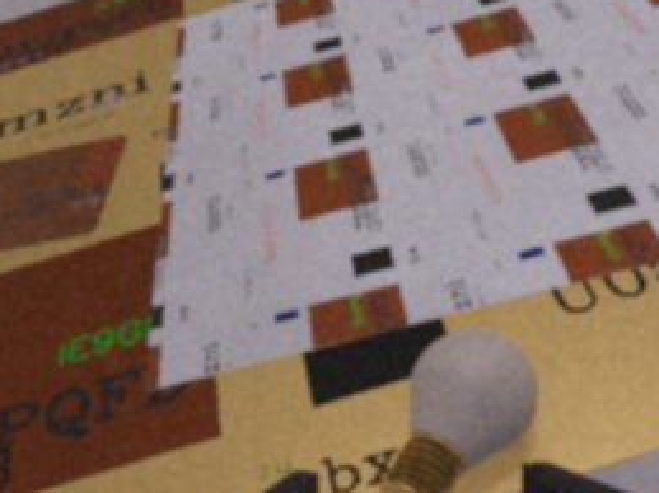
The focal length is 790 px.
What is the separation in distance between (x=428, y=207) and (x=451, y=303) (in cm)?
3.8

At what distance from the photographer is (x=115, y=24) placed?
0.369 metres

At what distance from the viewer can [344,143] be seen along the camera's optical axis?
25.0 centimetres

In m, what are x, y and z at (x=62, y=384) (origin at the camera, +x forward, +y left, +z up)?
(0.201, 0.068, -0.035)

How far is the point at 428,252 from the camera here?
7.96 inches

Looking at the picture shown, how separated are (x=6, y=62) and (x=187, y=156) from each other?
149 millimetres

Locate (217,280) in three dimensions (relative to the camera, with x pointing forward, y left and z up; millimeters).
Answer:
(215, 30, -10)

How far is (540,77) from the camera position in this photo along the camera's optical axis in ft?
0.818

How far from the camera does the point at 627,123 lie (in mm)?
221

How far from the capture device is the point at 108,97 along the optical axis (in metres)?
0.316

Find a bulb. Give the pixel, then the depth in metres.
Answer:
(459, 418), 0.138 metres

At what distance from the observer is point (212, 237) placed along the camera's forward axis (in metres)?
0.231

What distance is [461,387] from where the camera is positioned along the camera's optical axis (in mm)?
139
